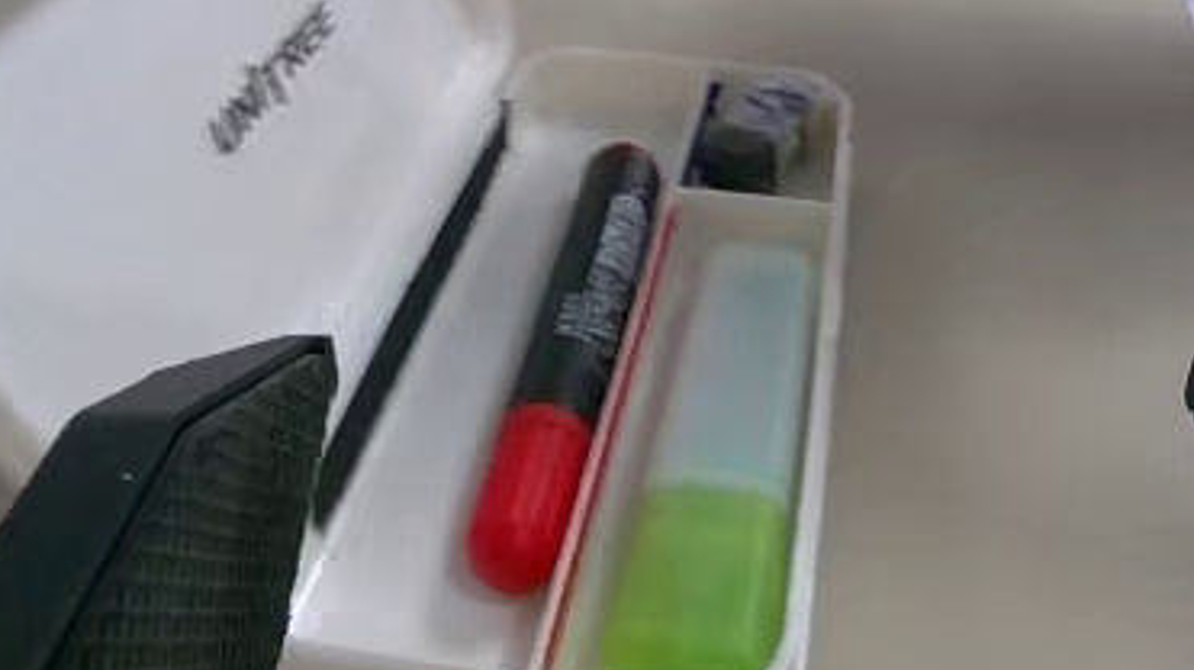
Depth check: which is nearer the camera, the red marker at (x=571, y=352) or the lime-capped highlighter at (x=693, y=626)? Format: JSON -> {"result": "lime-capped highlighter"}
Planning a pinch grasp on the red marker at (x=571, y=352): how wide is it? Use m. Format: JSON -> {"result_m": 0.015}
